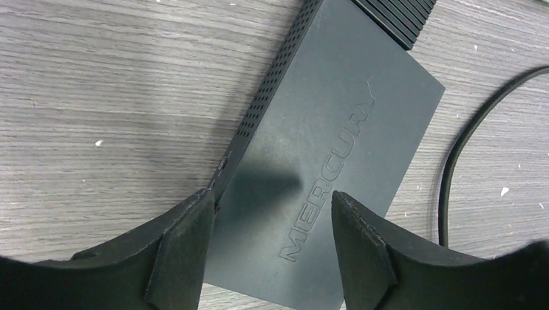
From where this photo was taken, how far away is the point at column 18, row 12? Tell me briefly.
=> The point at column 18, row 12 appears at a camera distance of 12.9 centimetres.
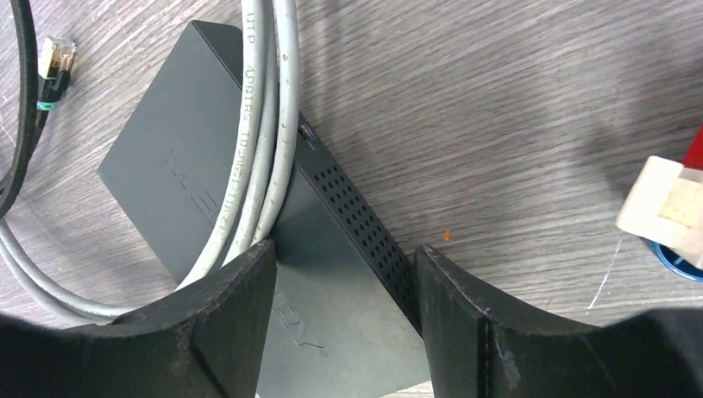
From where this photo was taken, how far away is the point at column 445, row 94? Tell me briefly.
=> The point at column 445, row 94 appears at a camera distance of 12.8 centimetres.
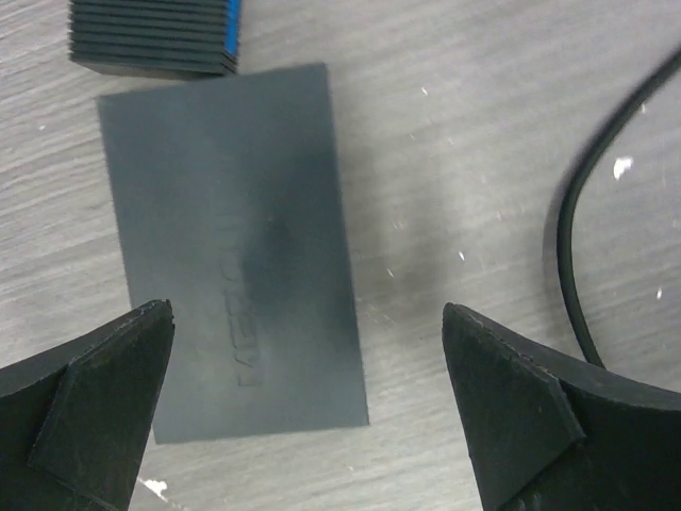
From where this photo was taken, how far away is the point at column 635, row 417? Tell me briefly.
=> The point at column 635, row 417 appears at a camera distance of 6.4 centimetres.
